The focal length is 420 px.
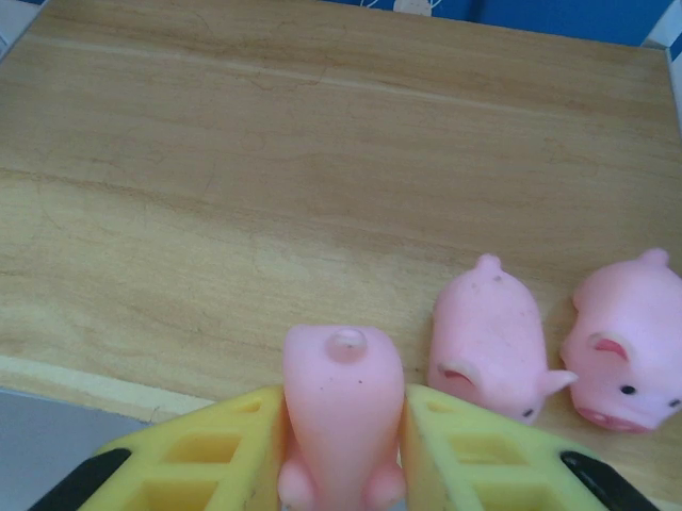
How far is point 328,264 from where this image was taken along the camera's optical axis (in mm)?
141

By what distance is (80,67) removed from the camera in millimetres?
180

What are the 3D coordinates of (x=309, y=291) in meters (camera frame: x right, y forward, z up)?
(-0.010, 0.137, -0.012)

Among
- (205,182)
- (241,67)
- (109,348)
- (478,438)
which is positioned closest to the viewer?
(478,438)

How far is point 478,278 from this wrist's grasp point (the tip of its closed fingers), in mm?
50

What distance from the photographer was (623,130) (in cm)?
16.8

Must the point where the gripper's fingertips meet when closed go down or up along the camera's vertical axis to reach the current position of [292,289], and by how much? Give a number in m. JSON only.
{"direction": "up", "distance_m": 0.023}

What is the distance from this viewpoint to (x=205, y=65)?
18.2 centimetres

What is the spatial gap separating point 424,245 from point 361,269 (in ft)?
0.08

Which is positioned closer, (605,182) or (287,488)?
(287,488)

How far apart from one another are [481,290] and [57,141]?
167 millimetres

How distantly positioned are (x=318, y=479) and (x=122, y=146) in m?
0.14

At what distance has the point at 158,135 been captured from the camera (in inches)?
6.47

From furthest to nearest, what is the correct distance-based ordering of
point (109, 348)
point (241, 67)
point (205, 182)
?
1. point (241, 67)
2. point (205, 182)
3. point (109, 348)

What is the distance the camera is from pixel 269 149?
16.2cm

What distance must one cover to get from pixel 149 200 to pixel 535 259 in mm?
138

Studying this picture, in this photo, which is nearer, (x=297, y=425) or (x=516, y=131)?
(x=297, y=425)

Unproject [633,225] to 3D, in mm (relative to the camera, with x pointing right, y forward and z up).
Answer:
(106, 149, 11)

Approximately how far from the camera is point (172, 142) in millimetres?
163

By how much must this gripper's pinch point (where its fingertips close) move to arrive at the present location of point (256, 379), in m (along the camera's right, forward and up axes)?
(-0.026, 0.030, -0.003)

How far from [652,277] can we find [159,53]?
0.669 ft

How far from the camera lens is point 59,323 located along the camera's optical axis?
13.1 cm

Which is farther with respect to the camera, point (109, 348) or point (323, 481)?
point (109, 348)

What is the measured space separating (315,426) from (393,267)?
72 mm

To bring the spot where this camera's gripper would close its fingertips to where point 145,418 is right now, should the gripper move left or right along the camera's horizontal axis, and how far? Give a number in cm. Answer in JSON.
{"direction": "left", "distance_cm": 5.7}

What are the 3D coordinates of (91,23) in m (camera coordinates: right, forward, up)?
(-0.115, 0.193, 0.108)

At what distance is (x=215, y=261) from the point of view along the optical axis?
0.14m
